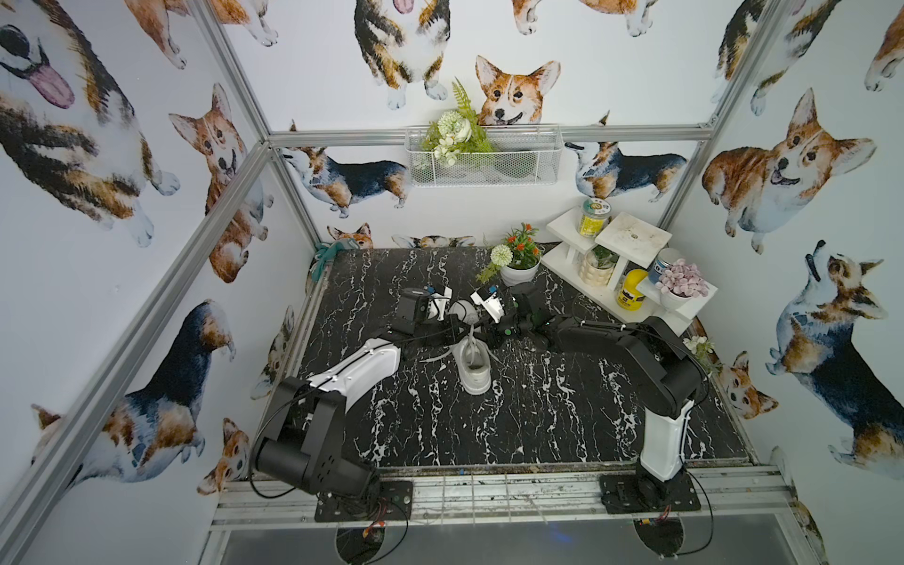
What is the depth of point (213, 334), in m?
0.745
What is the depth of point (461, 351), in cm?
88.7
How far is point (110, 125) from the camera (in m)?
0.538
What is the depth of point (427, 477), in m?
0.798
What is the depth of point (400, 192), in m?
1.102
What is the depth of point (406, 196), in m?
1.114
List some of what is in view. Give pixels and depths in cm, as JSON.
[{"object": "cream bumpy pot plant", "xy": [595, 270], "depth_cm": 106.4}, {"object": "pink flowers white pot", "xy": [680, 282], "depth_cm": 80.3}, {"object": "white green artificial flowers", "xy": [455, 134], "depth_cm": 80.1}, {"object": "yellow round container", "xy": [630, 298], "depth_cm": 100.5}, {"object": "blue white can", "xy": [665, 258], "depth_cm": 87.2}, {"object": "white wire basket", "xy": [520, 155], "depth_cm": 85.7}]
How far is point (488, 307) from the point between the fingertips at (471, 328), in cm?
8.1
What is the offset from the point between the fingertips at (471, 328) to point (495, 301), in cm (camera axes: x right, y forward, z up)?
5.8, -3.2, 6.9
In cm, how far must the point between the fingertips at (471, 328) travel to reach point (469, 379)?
12.3
